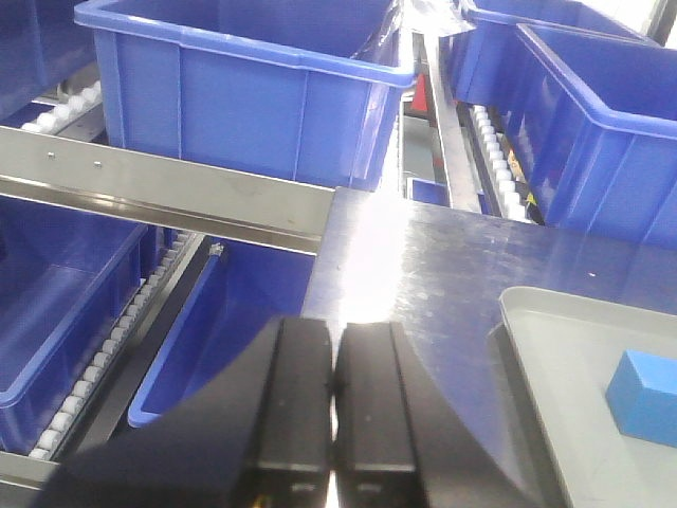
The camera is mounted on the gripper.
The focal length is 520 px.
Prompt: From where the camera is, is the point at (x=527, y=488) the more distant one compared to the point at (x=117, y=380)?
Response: No

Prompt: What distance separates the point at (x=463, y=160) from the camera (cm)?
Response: 70.6 centimetres

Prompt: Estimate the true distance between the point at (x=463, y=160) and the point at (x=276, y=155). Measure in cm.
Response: 26.7 centimetres

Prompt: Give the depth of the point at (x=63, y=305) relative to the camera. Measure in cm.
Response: 118.4 centimetres

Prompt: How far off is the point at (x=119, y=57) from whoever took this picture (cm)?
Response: 55.7 centimetres

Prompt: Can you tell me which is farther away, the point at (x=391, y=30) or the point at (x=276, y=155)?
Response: The point at (x=391, y=30)

